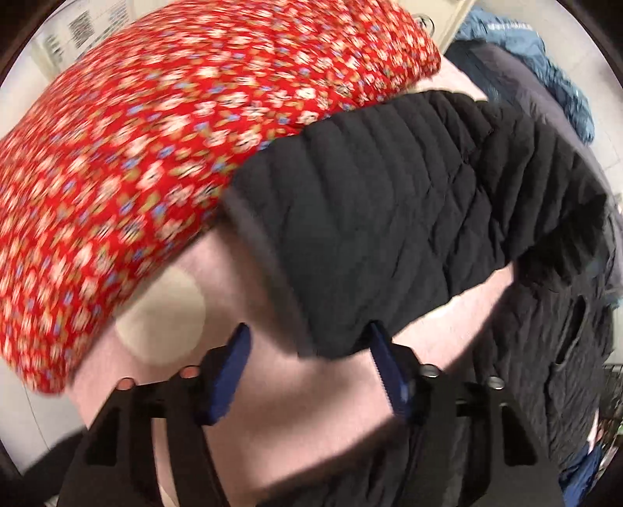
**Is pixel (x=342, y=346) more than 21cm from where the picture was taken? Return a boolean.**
False

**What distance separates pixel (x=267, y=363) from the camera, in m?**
0.119m.

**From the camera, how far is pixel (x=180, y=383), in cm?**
Estimated at 6.3cm.

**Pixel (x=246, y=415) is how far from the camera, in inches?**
Roughly 4.4in from the viewpoint.

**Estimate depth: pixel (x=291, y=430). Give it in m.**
I'd say 0.113m.

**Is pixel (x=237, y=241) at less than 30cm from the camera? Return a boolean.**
True

